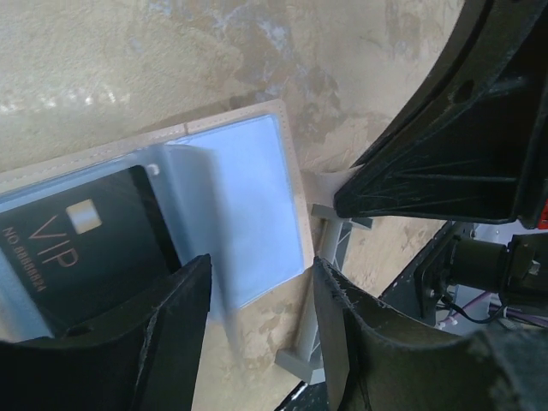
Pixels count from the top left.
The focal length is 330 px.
greater camera distance (the spot at pixel column 342, row 175, the spot at pixel column 162, row 294) - The spot at pixel column 342, row 175.
the spot at pixel column 93, row 79 z-depth - 127 mm.
additional distance the spot at pixel column 288, row 285 beyond the spot at pixel column 427, row 184 - 73 mm.
the spot at pixel column 136, row 210 distance to camera - 138 mm.
